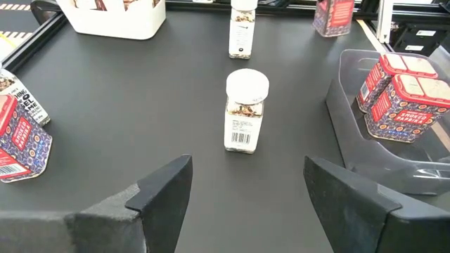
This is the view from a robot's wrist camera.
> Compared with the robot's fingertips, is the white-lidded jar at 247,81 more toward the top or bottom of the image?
top
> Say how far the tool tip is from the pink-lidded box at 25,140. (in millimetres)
287 millimeters
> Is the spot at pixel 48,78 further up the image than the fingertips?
yes
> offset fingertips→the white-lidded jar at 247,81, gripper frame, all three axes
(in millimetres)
12 millimeters to the right, 20 millimeters up, 150 millimeters forward
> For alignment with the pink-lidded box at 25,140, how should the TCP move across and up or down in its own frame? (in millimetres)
244 millimeters to the left, 47 millimeters down
